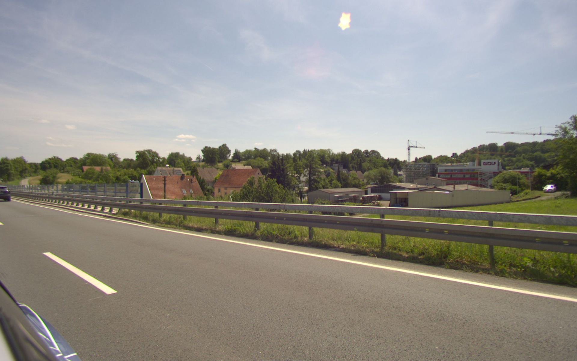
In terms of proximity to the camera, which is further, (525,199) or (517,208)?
(525,199)

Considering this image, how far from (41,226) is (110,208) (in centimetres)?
752

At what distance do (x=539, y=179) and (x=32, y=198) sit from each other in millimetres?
93685

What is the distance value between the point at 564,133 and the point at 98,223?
77.8 metres

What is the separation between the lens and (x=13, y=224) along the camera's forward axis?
493 inches

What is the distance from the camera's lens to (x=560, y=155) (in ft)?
189

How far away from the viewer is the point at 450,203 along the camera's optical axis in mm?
69846

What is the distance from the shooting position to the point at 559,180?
219ft

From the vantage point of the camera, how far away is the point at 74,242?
834 centimetres

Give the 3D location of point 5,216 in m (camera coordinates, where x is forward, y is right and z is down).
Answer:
(15.60, -14.50, 1.87)

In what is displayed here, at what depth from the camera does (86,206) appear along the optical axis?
21.3 metres

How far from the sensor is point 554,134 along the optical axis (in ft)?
194

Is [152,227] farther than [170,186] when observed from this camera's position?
No

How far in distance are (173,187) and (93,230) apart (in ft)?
222

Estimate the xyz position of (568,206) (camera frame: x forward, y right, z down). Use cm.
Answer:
(4654, 4415, 401)

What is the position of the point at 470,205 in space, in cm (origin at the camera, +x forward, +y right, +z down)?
(6671, 4139, 565)

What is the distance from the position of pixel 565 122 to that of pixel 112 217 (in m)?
78.6

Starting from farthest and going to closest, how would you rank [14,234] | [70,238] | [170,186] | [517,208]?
[170,186]
[517,208]
[14,234]
[70,238]

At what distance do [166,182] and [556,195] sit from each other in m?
80.8

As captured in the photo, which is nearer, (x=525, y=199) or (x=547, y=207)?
(x=547, y=207)

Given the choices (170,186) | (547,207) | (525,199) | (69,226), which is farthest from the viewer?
(170,186)

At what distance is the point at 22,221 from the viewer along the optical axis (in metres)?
13.2

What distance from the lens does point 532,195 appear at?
2444 inches
